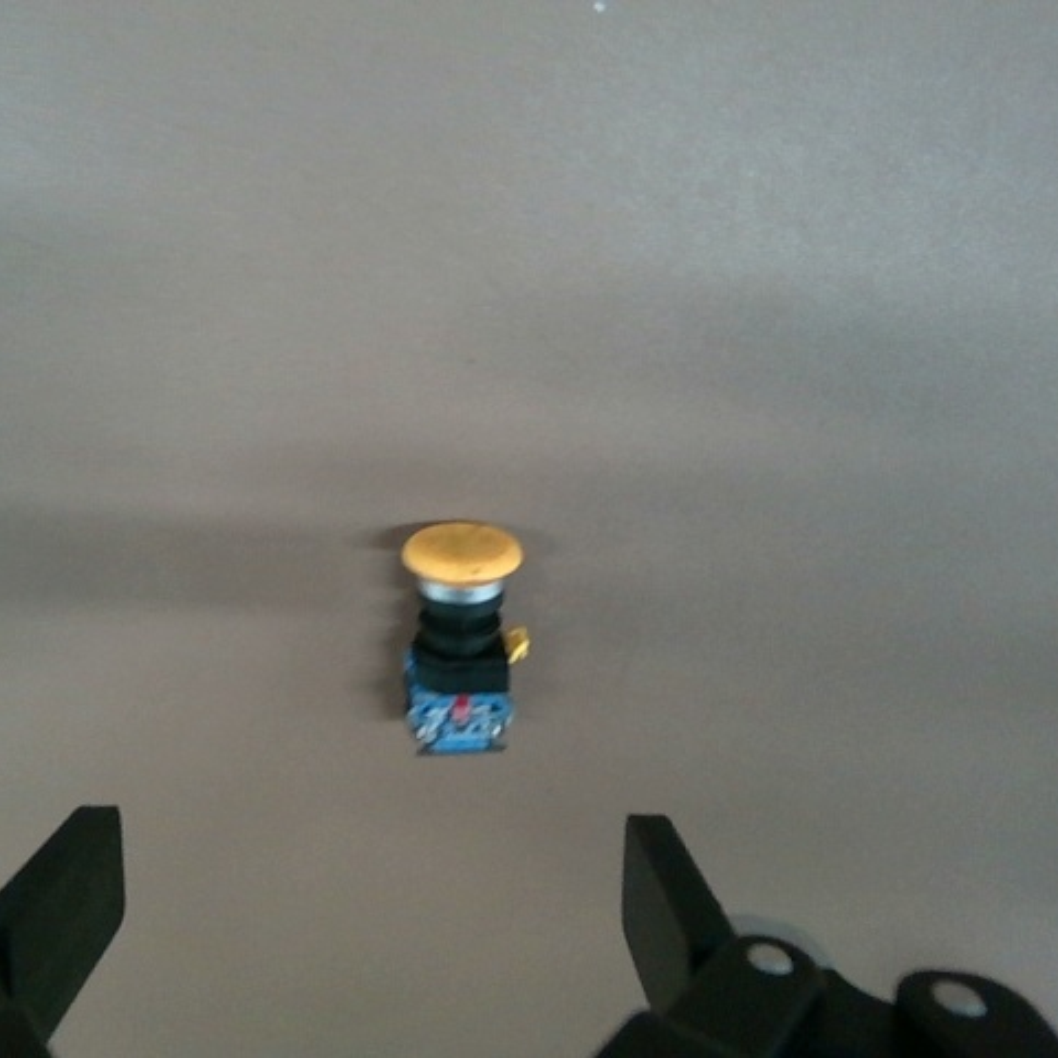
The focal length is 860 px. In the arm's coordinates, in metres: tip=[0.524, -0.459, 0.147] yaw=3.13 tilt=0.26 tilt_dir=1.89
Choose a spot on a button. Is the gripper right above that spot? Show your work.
Button: at (459, 635)
Spot straight below the gripper: (361, 576)
Gap right in the picture ≈ 0.031 m
Gap up in the picture ≈ -0.012 m
Picture right, in the arm's axes = (cos(yaw), sin(yaw)) = (cos(3.13), sin(3.13)) = (-1.000, 0.012)
Picture up, in the arm's axes = (-sin(yaw), cos(yaw)) = (-0.012, -1.000)
Move = gap right × picture right + gap up × picture up = 0.031 × (-1.000, 0.012) + (-0.012) × (-0.012, -1.000) = (-0.031, 0.012) m
Target = tip + move = (0.524, -0.459) + (-0.031, 0.012) = (0.493, -0.447) m
Distance to move = √((-0.031)² + 0.012²) = 0.033 m
Lined up (within 0.02 m)? 0.033 ≥ 0.02, so no
